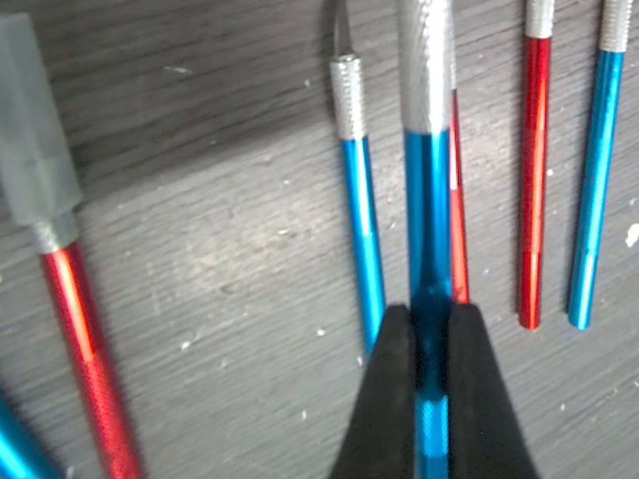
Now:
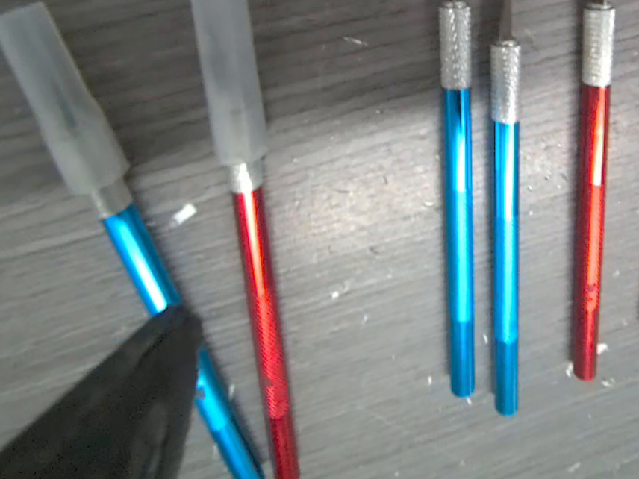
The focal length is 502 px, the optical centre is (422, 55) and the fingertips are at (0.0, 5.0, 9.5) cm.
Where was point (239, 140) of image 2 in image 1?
[38, 194]
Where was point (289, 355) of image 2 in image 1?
[137, 420]
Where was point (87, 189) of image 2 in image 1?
out of view
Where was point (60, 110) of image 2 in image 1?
out of view
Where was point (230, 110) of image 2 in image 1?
[22, 161]
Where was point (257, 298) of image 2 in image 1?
[85, 365]
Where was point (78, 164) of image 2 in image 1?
out of view
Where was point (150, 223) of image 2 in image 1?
out of view
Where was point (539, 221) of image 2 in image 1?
[402, 232]
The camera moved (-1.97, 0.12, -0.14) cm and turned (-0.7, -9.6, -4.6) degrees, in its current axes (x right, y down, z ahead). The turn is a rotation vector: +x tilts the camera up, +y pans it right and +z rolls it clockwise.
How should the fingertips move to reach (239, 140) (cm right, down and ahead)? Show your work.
Match in image 1: (38, 194)
Lens distortion: small
Without the rotation = (38, 194) rotated by (0.7, 9.6, 4.6) degrees = (150, 149)
Disparity in x = 150 - 239 = -89 px
Pixels from centre = 150 - 422 = -272 px
Depth = (focal length × move right - pixels from centre × move ahead) / disparity = (502 × (-1.97) - (-272) × (-0.14)) / (-89) = (-988.94 - 38.08) / (-89) = -1027.02 / (-89) = 11.5 cm
Right of the camera = (x - centre x) × depth / focal length = (239 - 422) × 11.5 / 502 = -4.2 cm
Down from the camera = (y - centre y) × depth / focal length = (140 - 55) × 11.5 / 502 = 1.9 cm
From the fingertips = (right, down, depth) - fingertips = (-4.2, 1.9, 11.5) - (0.0, 5.0, 9.5) = (-4.2, -3.1, 2.0) cm
If I closed now, would that point be between the fingertips? no
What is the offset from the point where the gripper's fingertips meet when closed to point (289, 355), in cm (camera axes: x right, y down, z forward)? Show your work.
Match in image 1: (137, 420)
Lens distortion: small
Without the rotation = (137, 420) rotated by (0.7, 9.6, 4.6) degrees = (216, 364)
Disparity in x = 216 - 289 = -73 px
Pixels from centre = 216 - 422 = -206 px
Depth = (focal length × move right - pixels from centre × move ahead) / disparity = (502 × (-1.97) - (-206) × (-0.14)) / (-73) = (-988.94 - 28.84) / (-73) = -1017.78 / (-73) = 13.9 cm
Right of the camera ≈ -3.7 cm
Down from the camera ≈ 7.8 cm
From the fingertips = (right, down, depth) - fingertips = (-3.7, 7.8, 13.9) - (0.0, 5.0, 9.5) = (-3.7, 2.8, 4.4) cm
If I closed now, would that point be between the fingertips? no
